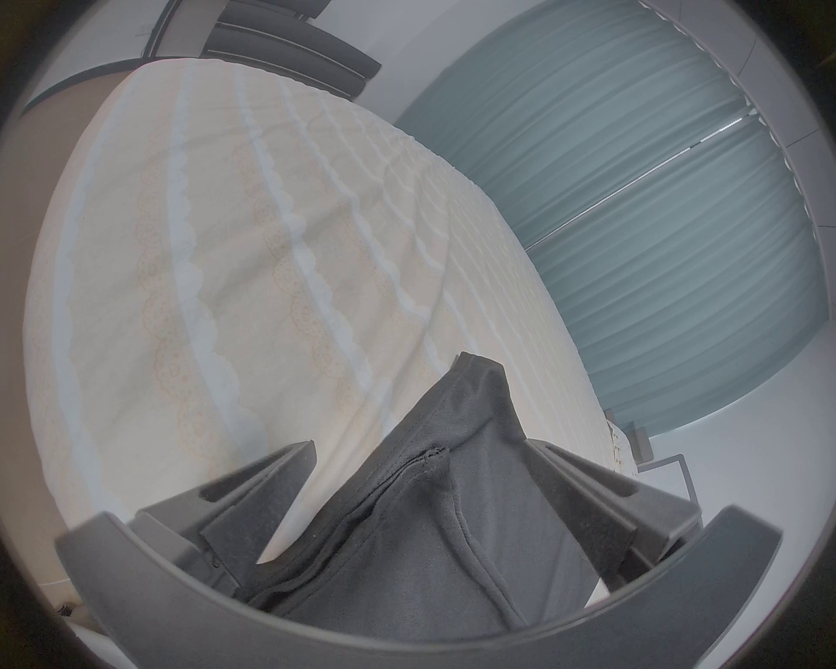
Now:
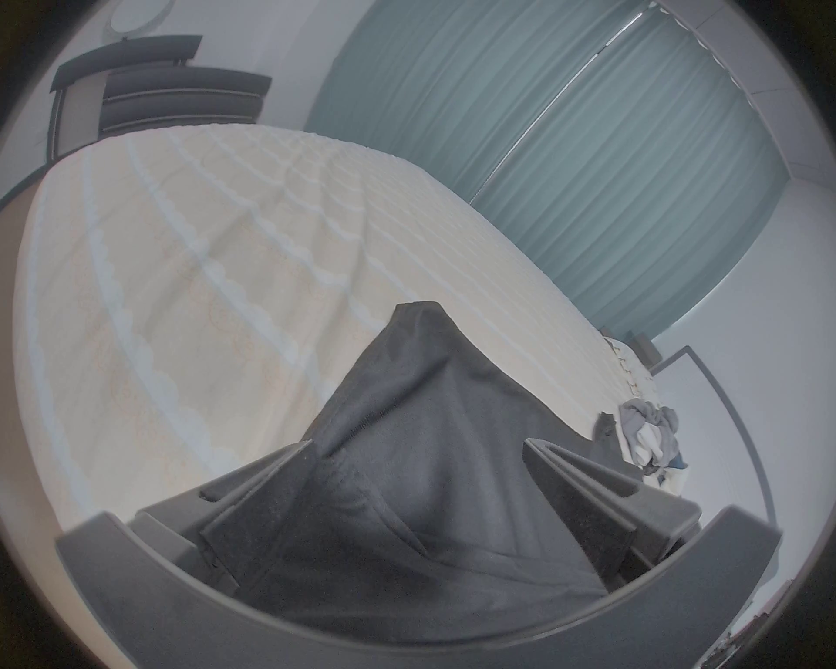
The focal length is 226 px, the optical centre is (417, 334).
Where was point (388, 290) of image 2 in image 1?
[455, 332]
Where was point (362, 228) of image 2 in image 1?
[443, 257]
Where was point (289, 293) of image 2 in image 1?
[373, 310]
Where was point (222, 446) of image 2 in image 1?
hidden
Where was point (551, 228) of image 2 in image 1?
[592, 300]
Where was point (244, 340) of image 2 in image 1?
[323, 350]
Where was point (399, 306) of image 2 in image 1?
[463, 354]
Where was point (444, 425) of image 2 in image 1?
[473, 482]
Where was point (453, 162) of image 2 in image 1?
[522, 206]
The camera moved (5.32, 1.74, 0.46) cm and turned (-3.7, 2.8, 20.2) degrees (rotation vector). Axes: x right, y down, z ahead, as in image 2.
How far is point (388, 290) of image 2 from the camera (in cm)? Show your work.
In image 1: (455, 332)
Lens distortion: small
With the camera's turn undone = (455, 332) rotated by (3.7, -2.8, -20.2) degrees = (439, 307)
Shift in x = 439 - 388 = 51 px
Pixels from centre = 439 - 417 = 22 px
Depth = (focal length × move right - pixels from centre × move ahead) / shift = (226 × 5.32 - 22 × 0.46) / 51 = (1202.32 - 10.12) / 51 = 1192.2 / 51 = 23.4 cm
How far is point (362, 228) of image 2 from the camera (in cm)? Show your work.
In image 1: (443, 257)
Lens distortion: too large to triangulate
Estimated depth ≈ 27.9 cm
